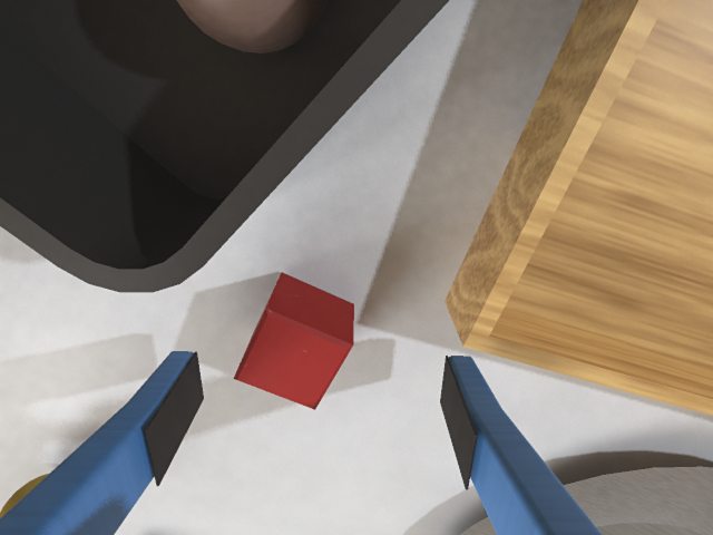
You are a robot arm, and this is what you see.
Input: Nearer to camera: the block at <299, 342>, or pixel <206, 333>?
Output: the block at <299, 342>
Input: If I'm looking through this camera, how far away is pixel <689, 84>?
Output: 131 millimeters
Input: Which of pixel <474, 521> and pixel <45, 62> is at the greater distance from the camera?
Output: pixel <474, 521>
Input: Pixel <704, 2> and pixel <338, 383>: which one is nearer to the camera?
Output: pixel <704, 2>
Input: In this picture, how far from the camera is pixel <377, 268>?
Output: 161 millimeters
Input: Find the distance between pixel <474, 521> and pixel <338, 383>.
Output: 120 millimeters
